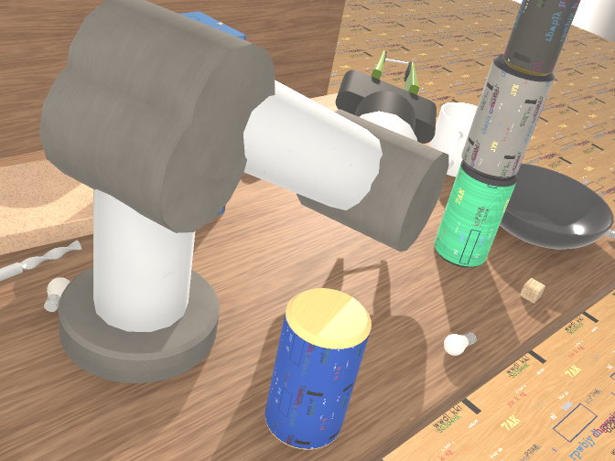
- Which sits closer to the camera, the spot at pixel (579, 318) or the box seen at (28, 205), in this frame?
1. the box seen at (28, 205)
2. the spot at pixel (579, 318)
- 1
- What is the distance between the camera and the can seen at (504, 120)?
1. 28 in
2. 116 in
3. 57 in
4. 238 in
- 1
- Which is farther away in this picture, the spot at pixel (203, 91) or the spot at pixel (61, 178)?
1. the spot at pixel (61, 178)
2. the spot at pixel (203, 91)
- 1
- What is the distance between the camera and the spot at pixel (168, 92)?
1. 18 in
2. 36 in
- 1
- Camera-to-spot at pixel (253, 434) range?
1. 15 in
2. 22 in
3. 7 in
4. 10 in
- 2
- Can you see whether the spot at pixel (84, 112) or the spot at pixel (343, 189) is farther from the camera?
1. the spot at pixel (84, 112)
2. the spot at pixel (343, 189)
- 2
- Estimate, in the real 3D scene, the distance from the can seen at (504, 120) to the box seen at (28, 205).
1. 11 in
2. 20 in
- 2
